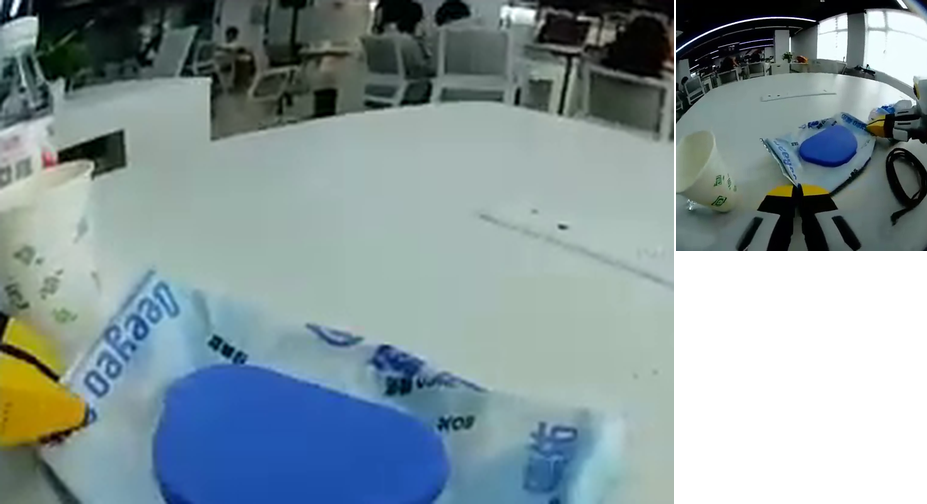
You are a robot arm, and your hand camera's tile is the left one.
Of the surface at <296, 83> and the surface at <419, 133>, which is a longer way from the camera? the surface at <296, 83>
Camera-wise, the surface at <284, 22> or the surface at <233, 203>, which is closer? the surface at <233, 203>
If I drew a straight line from the surface at <296, 83> to the surface at <641, 66>, how long would it be in centimetres? approximately 268cm
Could you estimate how far the surface at <312, 90> is from the camera in centimetres? approximately 406cm
Which is at less depth: the surface at <252, 435> or the surface at <641, 66>? the surface at <252, 435>
